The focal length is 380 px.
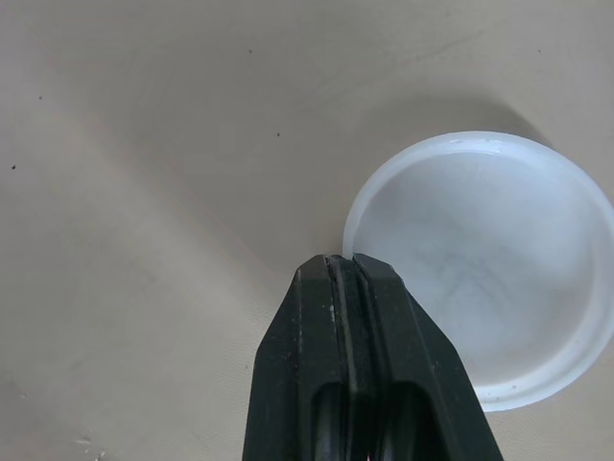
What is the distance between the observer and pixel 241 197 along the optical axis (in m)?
0.10

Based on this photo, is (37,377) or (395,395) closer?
(395,395)

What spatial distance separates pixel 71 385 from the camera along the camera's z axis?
103 millimetres

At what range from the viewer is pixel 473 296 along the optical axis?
0.10m

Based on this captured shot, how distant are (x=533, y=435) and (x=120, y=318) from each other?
11.3 cm

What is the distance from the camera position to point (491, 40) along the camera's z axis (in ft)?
0.33

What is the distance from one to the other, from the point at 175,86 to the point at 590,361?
0.13 meters

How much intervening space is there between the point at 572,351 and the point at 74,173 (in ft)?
0.45

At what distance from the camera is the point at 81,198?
0.332 ft

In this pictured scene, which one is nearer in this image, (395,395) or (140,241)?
(395,395)

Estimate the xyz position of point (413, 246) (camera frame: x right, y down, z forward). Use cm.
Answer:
(2.8, 0.4, 10.0)

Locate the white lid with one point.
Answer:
(480, 270)

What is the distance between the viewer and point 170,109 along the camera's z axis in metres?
0.10

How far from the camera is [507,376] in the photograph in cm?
9.6

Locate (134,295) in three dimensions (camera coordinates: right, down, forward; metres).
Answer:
(-0.047, 0.018, 0.101)

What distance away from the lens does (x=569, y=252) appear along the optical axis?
9.4cm

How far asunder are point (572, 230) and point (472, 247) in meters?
0.02
